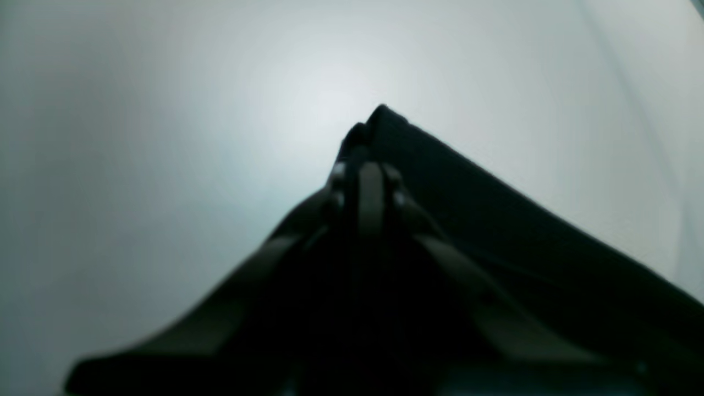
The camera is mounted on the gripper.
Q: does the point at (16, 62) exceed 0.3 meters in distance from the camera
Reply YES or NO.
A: NO
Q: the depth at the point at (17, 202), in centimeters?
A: ~13.2 centimeters
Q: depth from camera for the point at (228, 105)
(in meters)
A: ~0.165 meters
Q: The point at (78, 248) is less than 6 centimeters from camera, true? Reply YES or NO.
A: NO
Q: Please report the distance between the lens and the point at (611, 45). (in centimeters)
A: ~25.6 centimeters
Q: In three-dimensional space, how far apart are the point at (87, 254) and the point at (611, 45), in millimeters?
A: ~400 millimeters
